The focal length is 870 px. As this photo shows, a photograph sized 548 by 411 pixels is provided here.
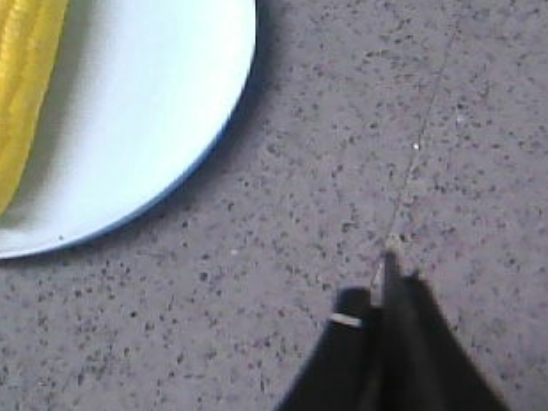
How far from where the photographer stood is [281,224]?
339 mm

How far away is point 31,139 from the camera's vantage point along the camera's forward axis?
358 millimetres

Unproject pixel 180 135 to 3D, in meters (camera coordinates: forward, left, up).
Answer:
(0.355, 0.037, 0.028)

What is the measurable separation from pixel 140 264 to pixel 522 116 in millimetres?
159

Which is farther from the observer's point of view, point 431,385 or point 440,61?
point 440,61

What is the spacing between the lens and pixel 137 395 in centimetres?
32.5

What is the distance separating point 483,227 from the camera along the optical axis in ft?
1.061

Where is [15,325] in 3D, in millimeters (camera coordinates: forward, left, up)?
(344, 94, -43)

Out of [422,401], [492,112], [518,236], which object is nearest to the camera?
[422,401]

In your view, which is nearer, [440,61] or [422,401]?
[422,401]

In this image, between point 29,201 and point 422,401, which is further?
point 29,201

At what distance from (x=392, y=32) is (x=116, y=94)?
0.392 feet

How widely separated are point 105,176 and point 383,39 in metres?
0.127

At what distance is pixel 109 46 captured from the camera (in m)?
0.384

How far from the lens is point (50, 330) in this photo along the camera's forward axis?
340mm

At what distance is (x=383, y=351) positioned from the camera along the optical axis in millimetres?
96

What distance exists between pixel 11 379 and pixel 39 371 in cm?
1.0

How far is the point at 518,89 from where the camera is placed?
1.125ft

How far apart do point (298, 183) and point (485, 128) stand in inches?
3.03

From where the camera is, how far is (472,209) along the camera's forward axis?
327 millimetres

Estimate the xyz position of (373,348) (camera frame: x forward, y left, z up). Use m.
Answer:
(0.096, -0.011, -0.015)

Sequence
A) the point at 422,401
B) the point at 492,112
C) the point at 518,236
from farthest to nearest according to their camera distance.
the point at 492,112, the point at 518,236, the point at 422,401

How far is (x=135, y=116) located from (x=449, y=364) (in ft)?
0.953
